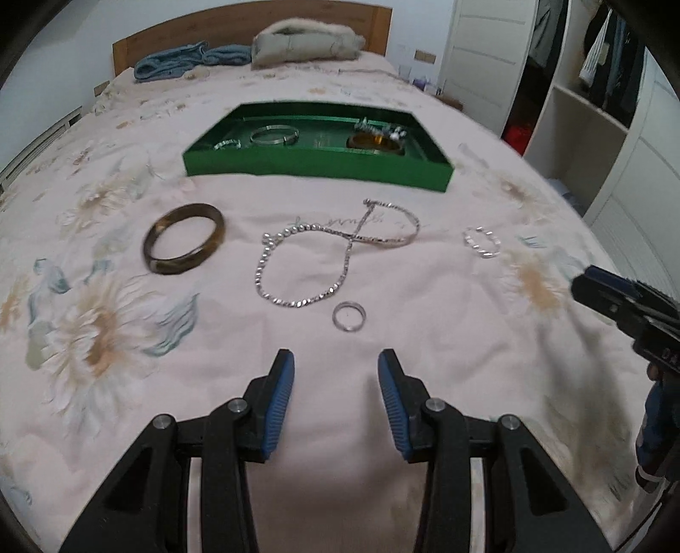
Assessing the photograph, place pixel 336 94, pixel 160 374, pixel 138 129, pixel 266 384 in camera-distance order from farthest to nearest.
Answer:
pixel 336 94 > pixel 138 129 > pixel 160 374 > pixel 266 384

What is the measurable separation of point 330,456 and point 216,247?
161mm

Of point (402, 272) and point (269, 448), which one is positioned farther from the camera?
point (402, 272)

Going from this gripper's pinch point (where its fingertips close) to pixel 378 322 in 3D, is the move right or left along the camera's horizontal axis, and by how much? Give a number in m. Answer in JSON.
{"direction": "right", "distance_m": 0.026}

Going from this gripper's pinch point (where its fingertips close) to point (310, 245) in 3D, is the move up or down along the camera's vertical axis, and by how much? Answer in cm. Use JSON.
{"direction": "up", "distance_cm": 6.5}

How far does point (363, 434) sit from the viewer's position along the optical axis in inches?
4.73

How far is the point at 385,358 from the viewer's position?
107mm

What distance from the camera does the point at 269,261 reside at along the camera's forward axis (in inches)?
7.05

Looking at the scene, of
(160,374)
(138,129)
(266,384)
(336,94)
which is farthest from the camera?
(336,94)

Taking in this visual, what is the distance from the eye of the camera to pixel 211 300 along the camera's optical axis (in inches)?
6.11

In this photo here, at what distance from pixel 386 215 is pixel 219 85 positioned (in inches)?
35.40

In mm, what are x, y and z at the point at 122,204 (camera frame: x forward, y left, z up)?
(206, 238, 91)

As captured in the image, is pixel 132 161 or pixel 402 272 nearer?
pixel 402 272

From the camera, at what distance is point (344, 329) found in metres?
0.156

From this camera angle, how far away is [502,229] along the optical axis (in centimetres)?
23.2

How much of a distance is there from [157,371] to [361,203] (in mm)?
207

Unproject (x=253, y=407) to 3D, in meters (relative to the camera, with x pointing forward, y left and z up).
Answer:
(0.076, 0.028, -0.040)

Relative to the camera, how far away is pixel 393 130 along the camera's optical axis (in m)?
0.343

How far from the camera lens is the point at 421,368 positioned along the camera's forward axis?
14.5 centimetres

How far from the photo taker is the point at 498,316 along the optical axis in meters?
0.169

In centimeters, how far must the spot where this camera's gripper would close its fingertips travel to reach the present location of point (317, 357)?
1.8

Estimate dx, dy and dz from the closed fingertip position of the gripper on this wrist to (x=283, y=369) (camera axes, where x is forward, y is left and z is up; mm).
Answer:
(-27, 22, 0)

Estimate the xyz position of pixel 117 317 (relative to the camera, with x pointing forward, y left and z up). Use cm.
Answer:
(13.5, 15.5, -2.2)

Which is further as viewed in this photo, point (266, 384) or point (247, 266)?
point (247, 266)

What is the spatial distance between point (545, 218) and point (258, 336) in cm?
37.0

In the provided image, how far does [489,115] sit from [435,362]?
1631 millimetres

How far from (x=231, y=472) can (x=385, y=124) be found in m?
0.480
